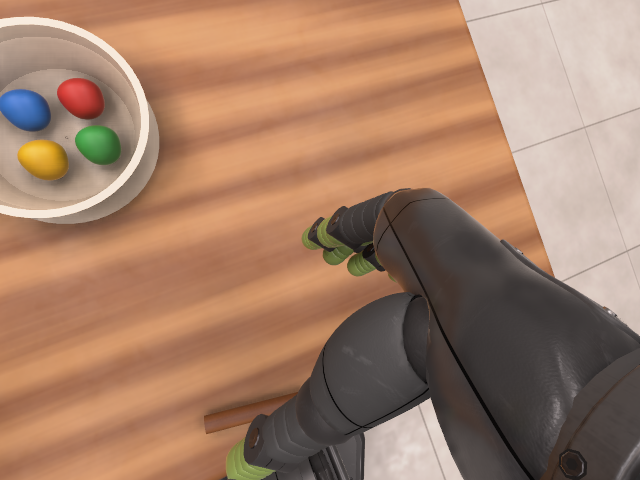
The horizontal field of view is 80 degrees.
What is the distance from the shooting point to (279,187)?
386mm

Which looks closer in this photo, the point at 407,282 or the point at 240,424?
the point at 407,282

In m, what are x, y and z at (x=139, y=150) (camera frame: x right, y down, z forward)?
(-0.144, -0.072, 0.305)

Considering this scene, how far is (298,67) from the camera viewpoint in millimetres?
398

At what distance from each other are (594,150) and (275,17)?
1.532 metres

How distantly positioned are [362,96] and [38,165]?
1.009ft

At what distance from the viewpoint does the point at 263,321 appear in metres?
0.374

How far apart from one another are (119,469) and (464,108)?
50.4 centimetres

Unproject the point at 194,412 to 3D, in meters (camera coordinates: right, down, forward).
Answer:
(-0.116, 0.160, 0.354)

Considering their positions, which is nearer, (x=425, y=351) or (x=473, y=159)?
(x=425, y=351)

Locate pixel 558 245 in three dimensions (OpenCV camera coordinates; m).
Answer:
(0.872, 0.020, 1.395)

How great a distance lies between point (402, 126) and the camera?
421 mm

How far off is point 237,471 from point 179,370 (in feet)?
0.766

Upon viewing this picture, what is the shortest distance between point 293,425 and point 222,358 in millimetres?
259

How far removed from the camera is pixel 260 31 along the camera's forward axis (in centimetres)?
39.1

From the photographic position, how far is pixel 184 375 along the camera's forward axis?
1.162ft

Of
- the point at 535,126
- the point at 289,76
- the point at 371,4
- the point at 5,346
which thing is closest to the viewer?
the point at 5,346

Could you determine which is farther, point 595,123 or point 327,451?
point 595,123

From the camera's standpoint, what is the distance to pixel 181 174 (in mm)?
365

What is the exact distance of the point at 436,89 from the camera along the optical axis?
43.3 cm

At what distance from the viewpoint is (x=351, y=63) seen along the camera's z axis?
0.412 metres

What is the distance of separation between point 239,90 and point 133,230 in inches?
6.73

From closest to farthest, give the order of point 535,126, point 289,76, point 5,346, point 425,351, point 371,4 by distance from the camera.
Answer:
point 425,351
point 5,346
point 289,76
point 371,4
point 535,126
